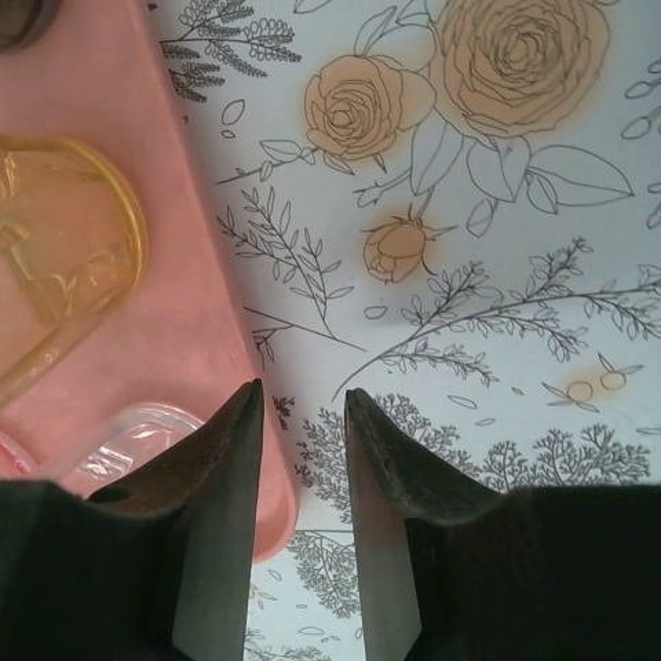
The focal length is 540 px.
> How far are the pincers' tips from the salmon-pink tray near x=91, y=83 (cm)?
about 11.0 centimetres
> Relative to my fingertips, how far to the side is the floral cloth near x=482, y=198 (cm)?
right: 4.7 centimetres
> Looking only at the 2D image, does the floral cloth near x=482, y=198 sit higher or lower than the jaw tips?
higher
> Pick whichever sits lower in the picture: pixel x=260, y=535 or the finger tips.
pixel x=260, y=535
